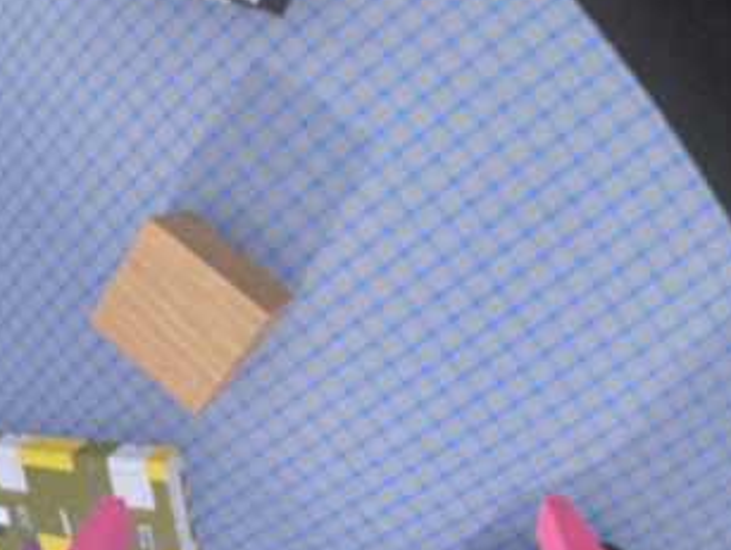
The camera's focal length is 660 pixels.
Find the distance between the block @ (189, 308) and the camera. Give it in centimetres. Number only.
22.9

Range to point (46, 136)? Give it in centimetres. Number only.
26.4

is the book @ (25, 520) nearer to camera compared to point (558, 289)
no

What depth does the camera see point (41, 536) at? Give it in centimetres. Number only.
28.7

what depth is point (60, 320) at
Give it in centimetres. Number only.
27.9

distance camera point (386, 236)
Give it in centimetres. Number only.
24.3

